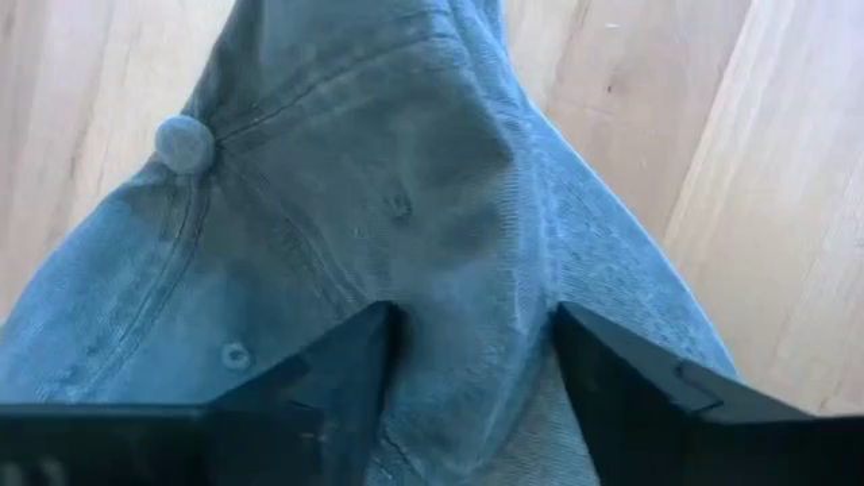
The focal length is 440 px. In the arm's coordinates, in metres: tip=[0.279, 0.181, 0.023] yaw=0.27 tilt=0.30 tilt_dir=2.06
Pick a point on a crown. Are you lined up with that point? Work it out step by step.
Crown: pixel (466, 270)
Going straight down, the gripper lands at: (476, 323)
Gap right in the image ≈ -0.002 m
Gap up in the image ≈ 0.014 m
Image right, in the arm's axes = (cos(yaw), sin(yaw)) = (cos(0.27), sin(0.27)) = (0.964, 0.267)
Image up, in the arm's axes = (-sin(yaw), cos(yaw)) = (-0.267, 0.964)
Move = gap right · image right + gap up · image up = -0.002 · (0.964, 0.267) + 0.014 · (-0.267, 0.964) = (-0.006, 0.013) m
Target = tip + move = (0.279, 0.181) + (-0.006, 0.013) = (0.273, 0.194) m
Length of the move = √((-0.006)² + 0.013²) = 0.014 m
Lined up (within 0.02 m)? 0.014 < 0.02, so yes
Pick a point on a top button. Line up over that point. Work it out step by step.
Top button: pixel (182, 142)
Going straight down, the gripper lands at: (476, 323)
Gap right in the image ≈ -0.075 m
Gap up in the image ≈ 0.047 m
Image right, in the arm's axes = (cos(yaw), sin(yaw)) = (cos(0.27), sin(0.27)) = (0.964, 0.267)
Image up, in the arm's axes = (-sin(yaw), cos(yaw)) = (-0.267, 0.964)
Move = gap right · image right + gap up · image up = -0.075 · (0.964, 0.267) + 0.047 · (-0.267, 0.964) = (-0.085, 0.025) m
Target = tip + move = (0.279, 0.181) + (-0.085, 0.025) = (0.194, 0.206) m
Length of the move = √((-0.085)² + 0.025²) = 0.089 m
Lined up already (within 0.02 m)? 0.089 ≥ 0.02, so no
